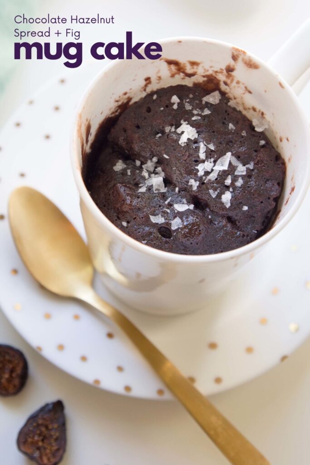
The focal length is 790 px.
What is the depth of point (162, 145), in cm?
29.4
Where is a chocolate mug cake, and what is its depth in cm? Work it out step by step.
Location: (187, 172)
Edge pixels: (88, 155), (282, 189)
Size in the image = √((282 - 88)² + (189 - 155)²) = 197 px
Real size ≈ 7.2 cm
Depth = focal length × real size / size in the image = 790 × 7.2 / 197 = 28.9 cm
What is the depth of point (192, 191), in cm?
28.8
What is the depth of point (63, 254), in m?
0.318
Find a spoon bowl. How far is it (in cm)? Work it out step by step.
Location: (49, 243)
Edge pixels: (15, 190), (78, 289)
Size in the image = √((78 - 15)² + (289 - 190)²) = 117 px
Real size ≈ 4.7 cm
Depth = focal length × real size / size in the image = 790 × 4.7 / 117 = 31.7 cm
